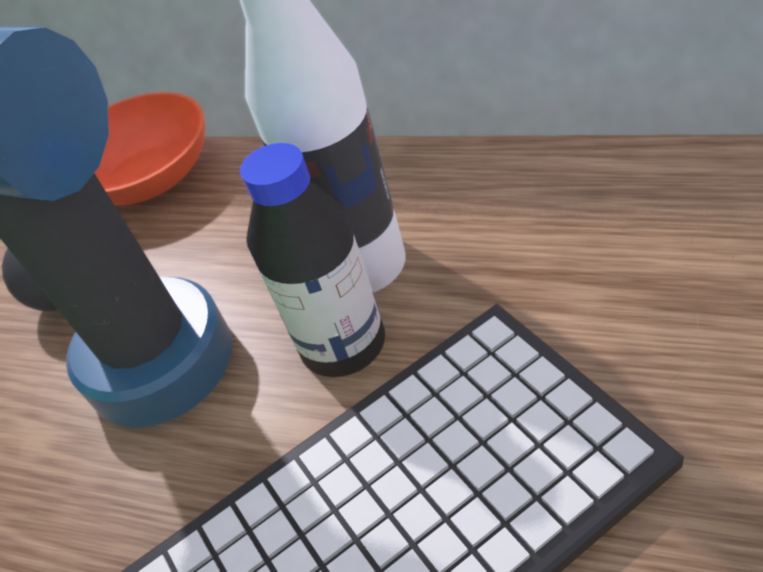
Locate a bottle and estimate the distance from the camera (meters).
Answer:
[311, 264], 0.364 meters

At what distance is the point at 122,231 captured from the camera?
0.381 m

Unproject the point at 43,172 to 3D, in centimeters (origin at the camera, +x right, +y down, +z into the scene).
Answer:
(-14.1, -4.7, 31.4)

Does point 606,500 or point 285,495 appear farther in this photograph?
point 285,495

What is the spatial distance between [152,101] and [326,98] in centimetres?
30.2

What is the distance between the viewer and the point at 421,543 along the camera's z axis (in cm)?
33.9

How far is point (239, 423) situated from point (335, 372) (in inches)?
2.40

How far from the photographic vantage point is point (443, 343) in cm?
41.4

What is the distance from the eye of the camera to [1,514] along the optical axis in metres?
0.416

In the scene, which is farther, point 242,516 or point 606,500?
point 242,516

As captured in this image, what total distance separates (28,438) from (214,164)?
0.251 m

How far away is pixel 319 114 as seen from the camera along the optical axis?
372 mm

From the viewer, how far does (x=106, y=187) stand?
1.959 feet

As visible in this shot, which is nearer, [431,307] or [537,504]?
[537,504]

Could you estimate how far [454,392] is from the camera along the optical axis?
1.274 feet

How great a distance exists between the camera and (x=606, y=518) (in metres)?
0.333

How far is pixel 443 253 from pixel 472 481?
17.0 centimetres

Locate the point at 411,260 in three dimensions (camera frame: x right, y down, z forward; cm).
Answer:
(1.9, -1.7, 48.1)
